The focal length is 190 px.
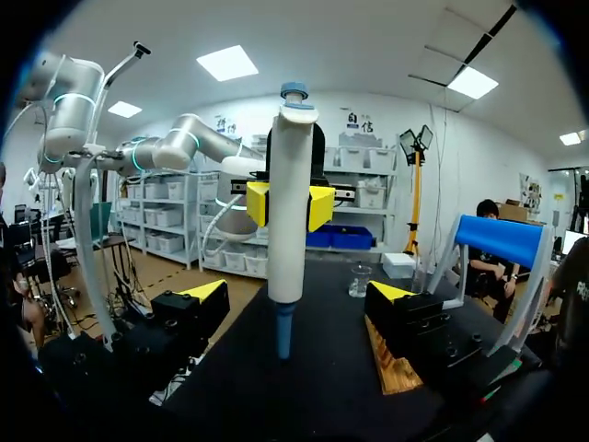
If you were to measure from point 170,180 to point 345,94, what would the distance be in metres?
3.11

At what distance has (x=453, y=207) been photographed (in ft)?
7.22

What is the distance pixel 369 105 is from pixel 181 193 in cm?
288.3

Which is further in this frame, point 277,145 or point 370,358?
point 370,358

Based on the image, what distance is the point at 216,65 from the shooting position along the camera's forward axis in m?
1.64

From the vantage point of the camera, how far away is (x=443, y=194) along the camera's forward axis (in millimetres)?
2218

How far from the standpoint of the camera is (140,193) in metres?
2.54

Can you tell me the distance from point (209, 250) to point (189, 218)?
57.8 cm

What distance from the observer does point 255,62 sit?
5.621 feet

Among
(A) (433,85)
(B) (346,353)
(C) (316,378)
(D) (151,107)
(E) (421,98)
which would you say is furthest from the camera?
(D) (151,107)

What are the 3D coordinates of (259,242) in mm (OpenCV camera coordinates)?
(-437, 306, 2181)

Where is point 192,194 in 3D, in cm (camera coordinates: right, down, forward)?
(-147.4, -29.4, 242.8)

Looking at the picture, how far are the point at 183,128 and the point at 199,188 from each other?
1.86 m

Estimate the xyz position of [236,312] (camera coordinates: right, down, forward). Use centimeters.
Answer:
(-55.0, 86.9, 153.1)

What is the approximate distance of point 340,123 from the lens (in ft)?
7.84

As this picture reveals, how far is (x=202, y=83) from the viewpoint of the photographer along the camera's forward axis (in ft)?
6.66

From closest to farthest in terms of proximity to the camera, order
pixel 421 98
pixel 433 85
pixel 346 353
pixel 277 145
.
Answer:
pixel 277 145
pixel 346 353
pixel 433 85
pixel 421 98

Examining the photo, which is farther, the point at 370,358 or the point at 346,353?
the point at 346,353

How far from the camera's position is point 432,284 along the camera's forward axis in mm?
396

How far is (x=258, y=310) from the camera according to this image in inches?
17.20

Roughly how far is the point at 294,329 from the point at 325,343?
0.08 m

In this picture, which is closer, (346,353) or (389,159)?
(346,353)

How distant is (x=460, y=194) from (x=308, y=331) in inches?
120.97
